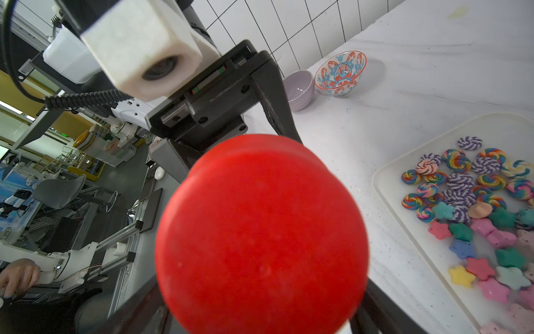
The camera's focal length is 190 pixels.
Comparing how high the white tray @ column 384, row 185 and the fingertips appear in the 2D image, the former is higher.
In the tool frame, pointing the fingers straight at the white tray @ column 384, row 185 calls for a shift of 225 millimetres to the right and 91 millimetres down.
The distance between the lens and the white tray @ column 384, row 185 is 338 millimetres.
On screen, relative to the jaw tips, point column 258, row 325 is lower.
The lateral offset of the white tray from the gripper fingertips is 225 millimetres to the right.
